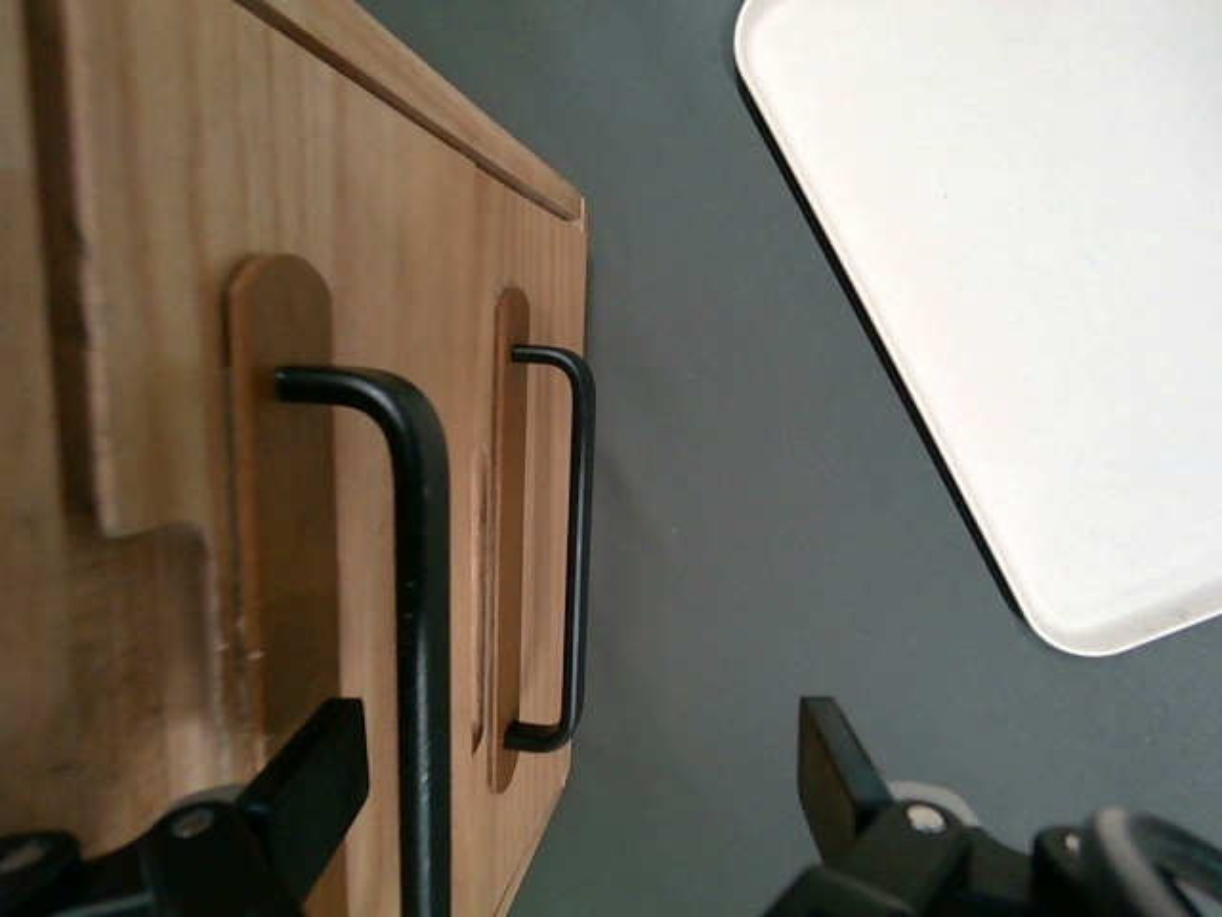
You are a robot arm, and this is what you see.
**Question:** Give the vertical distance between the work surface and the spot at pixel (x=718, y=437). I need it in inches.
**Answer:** 0.0 in

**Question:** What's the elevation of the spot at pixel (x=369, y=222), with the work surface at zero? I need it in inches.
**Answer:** 9.3 in

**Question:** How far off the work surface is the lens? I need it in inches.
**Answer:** 16.0 in

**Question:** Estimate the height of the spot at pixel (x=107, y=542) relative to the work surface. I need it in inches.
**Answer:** 12.4 in

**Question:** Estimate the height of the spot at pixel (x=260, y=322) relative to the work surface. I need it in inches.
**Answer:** 11.1 in

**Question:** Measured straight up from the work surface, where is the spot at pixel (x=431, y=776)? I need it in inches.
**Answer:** 11.0 in

